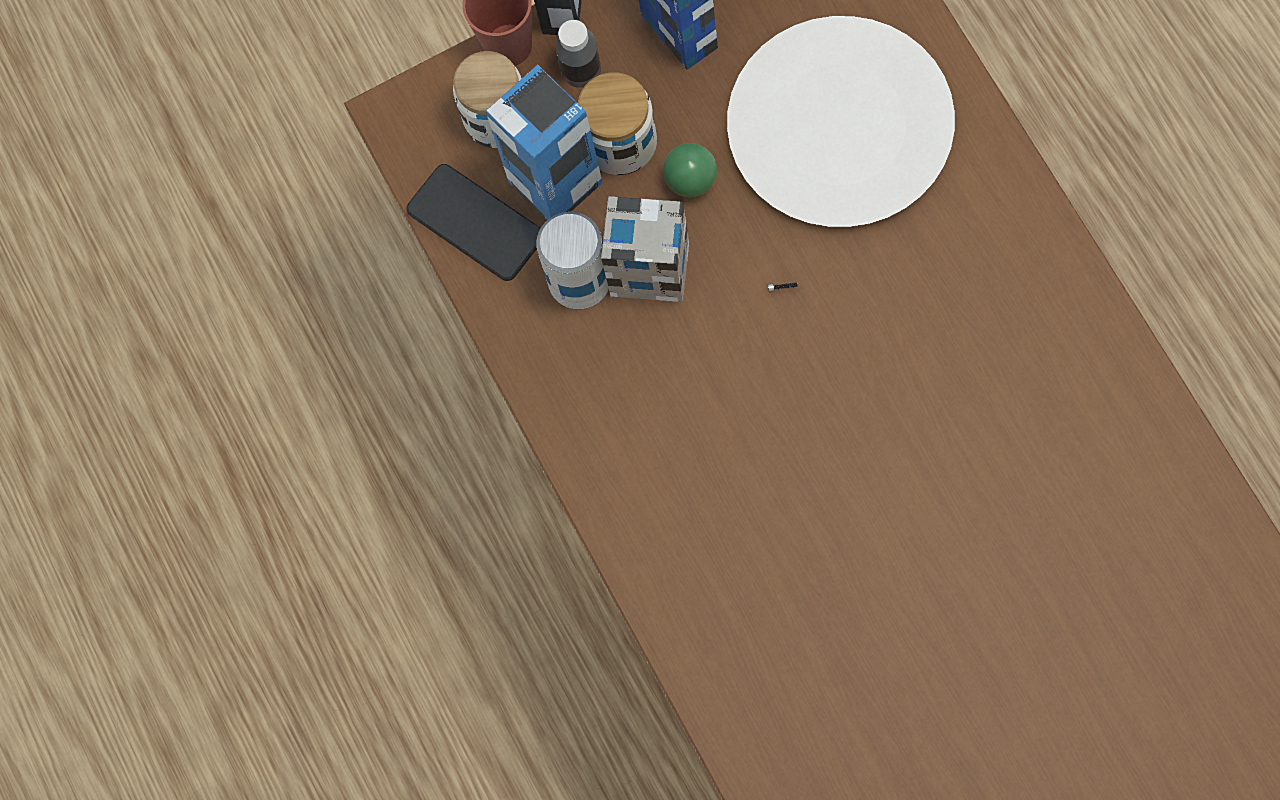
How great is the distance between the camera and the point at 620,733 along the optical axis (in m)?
3.30

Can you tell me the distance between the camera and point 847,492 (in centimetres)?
272.9

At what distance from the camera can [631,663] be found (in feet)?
10.89

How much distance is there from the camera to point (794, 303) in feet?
9.16

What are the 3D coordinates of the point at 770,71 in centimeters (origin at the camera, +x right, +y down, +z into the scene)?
(13.9, -34.9, 285.5)

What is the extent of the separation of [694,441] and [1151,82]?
1056 millimetres

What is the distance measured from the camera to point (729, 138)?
2.83m

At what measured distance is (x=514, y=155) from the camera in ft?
8.91

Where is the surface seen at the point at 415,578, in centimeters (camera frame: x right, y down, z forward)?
(-28.2, 22.4, 337.0)

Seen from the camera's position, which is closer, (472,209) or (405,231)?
(472,209)

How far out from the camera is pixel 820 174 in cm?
282.6

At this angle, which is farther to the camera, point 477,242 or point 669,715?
point 669,715

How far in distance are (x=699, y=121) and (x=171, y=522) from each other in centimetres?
97.4

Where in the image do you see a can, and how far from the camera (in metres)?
(572, 260), 2.692 metres

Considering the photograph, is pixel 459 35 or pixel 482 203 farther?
pixel 459 35

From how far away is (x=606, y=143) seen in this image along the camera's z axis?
2.76m

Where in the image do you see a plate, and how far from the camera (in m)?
(840, 121), 2.841 m

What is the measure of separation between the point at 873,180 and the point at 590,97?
1.023 ft

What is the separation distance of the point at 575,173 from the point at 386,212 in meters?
0.80
